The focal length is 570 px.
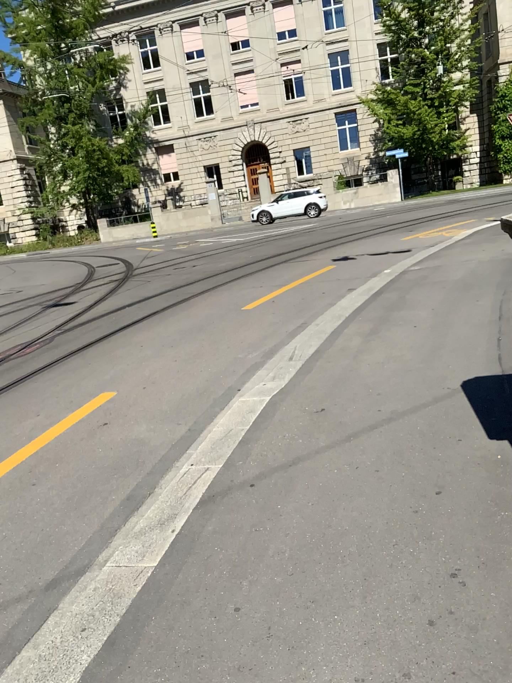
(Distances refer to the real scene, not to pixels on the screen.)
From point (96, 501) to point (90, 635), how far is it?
41.6 inches

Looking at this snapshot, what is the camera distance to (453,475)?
2.53 meters

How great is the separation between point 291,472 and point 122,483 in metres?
0.94

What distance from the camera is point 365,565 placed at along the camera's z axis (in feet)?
6.78

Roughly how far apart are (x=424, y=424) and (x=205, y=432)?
128cm

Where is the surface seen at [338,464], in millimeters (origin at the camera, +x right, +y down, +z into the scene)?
(406, 619, 2822)

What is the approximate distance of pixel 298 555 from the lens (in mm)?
2195

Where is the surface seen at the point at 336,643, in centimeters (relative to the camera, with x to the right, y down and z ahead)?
(24, 93, 175)

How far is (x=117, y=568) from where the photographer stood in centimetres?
235

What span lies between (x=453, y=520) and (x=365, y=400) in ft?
4.67

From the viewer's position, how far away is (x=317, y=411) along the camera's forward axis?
353cm

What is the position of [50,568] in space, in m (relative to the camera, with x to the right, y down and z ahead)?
(-0.93, 1.03, 2.55)

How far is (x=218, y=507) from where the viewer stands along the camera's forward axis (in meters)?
2.65

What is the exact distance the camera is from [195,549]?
7.72 ft

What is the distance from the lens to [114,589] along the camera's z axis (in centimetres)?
221

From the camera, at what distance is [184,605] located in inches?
80.0

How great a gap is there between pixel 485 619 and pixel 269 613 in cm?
69
